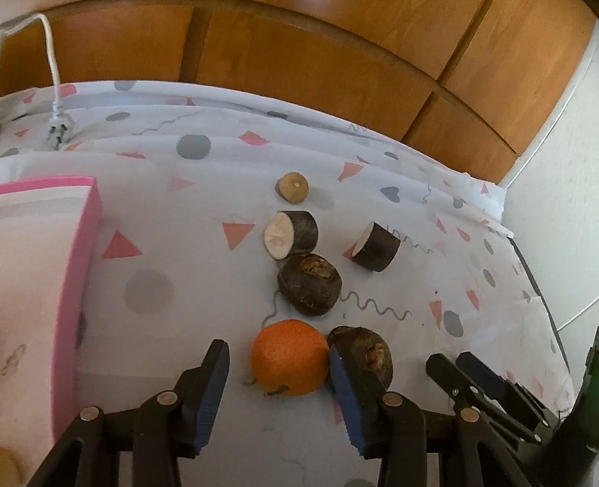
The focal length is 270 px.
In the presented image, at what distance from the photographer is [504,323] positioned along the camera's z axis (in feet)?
0.872

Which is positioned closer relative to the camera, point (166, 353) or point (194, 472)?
point (194, 472)

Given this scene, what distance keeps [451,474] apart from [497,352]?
25.7 centimetres

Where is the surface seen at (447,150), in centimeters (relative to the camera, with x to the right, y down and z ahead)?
(31.0, -20.1, 48.3)

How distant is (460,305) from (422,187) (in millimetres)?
163

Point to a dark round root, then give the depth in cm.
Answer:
(368,356), 13.5 cm

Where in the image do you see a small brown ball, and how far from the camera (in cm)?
(293, 186), 23.0 cm

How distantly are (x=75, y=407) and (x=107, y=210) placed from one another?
132 mm

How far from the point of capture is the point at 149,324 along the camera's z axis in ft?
0.398

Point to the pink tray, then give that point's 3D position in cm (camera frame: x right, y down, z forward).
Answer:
(74,276), at (-10.9, 1.3, 9.7)

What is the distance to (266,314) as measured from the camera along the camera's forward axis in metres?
0.156

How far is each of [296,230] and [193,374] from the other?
0.112 m

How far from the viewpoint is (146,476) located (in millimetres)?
36

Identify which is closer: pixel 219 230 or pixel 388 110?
pixel 219 230

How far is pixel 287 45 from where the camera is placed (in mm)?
295

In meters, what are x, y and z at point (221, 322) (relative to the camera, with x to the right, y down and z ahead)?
(-0.043, 0.043, 0.140)

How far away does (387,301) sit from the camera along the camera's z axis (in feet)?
0.675

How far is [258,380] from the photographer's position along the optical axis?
0.116 metres

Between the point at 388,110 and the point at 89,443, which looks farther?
the point at 388,110

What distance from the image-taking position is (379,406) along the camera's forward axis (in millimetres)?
70
